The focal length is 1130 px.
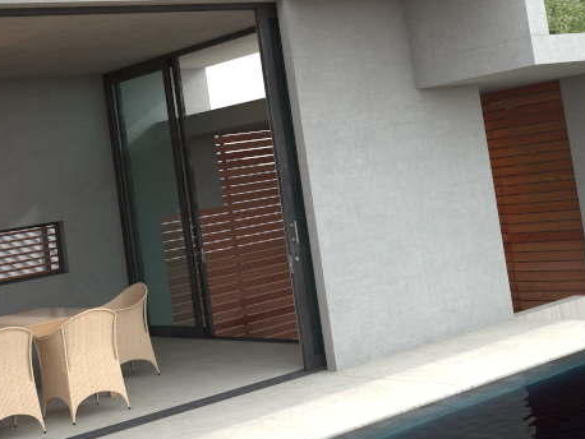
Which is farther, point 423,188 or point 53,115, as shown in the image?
point 53,115

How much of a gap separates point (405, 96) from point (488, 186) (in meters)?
1.36

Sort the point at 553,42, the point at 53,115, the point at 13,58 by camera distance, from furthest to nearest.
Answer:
the point at 53,115
the point at 13,58
the point at 553,42

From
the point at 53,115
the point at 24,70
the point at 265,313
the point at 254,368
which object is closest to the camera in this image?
the point at 254,368

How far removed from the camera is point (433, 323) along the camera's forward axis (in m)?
10.7

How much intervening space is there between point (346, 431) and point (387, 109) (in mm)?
3637

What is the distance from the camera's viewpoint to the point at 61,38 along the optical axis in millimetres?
10478

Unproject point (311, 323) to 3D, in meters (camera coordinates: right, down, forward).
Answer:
(0.17, 0.89, 10.08)

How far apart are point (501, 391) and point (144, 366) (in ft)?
14.8

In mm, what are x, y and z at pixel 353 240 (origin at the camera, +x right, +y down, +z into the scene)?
(540, 180, 10132)

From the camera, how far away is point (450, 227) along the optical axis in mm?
10864

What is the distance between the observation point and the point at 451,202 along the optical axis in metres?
10.9

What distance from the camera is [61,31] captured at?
10.00 metres

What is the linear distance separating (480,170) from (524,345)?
2054mm

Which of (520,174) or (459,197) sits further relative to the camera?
(520,174)

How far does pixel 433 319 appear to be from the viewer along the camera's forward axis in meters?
10.7

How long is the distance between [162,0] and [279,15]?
4.07 feet

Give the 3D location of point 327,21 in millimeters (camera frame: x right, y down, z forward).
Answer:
(316, -1790, 10088)

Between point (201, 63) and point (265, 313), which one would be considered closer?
point (201, 63)

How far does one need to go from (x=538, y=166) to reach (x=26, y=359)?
271 inches

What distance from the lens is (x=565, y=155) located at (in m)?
13.2

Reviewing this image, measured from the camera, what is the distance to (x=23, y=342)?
9.05 metres

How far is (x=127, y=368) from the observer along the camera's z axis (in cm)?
1175
